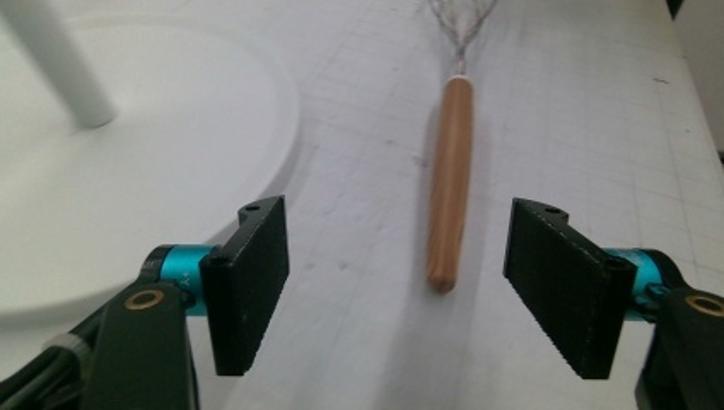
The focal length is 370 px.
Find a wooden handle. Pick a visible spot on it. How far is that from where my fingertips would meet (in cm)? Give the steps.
Where the fingertips would meet: pixel (393, 229), depth ≈ 11.4 cm
Wooden handle: pixel (451, 173), depth ≈ 17.3 cm
Ahead = object depth - fingertip depth = 17.3 - 11.4 = 5.9 cm
Right of the fingertips ≈ 3.2 cm
Down from the fingertips ≈ -2.2 cm
Total distance = √(ahead² + right² + down²) = √(5.9² + 3.2² + (-2.2)²) = 7.1 cm
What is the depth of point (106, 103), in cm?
18.7
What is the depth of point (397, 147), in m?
0.21
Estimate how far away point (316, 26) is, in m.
0.28
